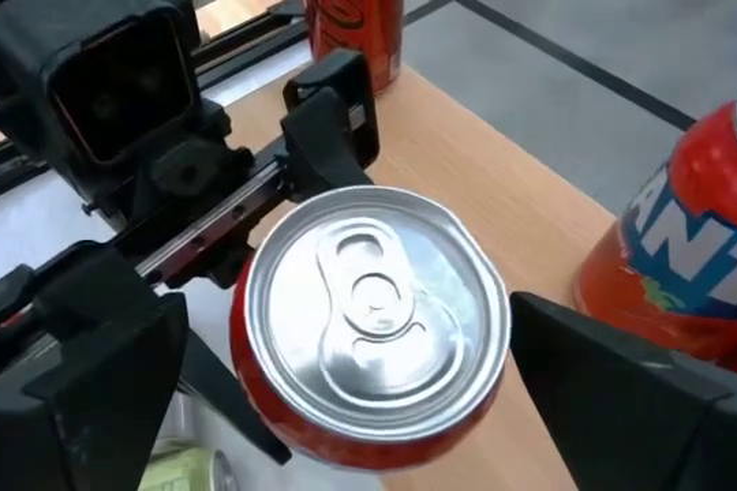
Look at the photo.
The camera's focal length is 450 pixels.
What's the distance from my viewpoint to the silver-and-red can at <370, 325>?
(A) 53 mm (B) 263 mm (C) 90 mm (D) 154 mm
C
What's the distance from my viewpoint to the red can at <358, 25>?
(A) 276 mm (B) 483 mm (C) 90 mm (D) 157 mm
A
What's the distance from my viewpoint to the green can at <194, 469>?
(A) 69 mm (B) 297 mm (C) 143 mm
B
lateral delta fingertips to the green can at <194, 469>
(A) 87 mm to the left (B) 87 mm to the right
A
Is the red can at <358, 25> on the left or right of the gripper as seen in the photo?
(A) left (B) right
B
Identify whether the end effector should move up or down in the wrist image to point at the green can at <194, 469>.
(A) up (B) down
B
In image space from the wrist cam, does the gripper go up or down toward the red can at <358, 25>?
(A) down (B) up
B
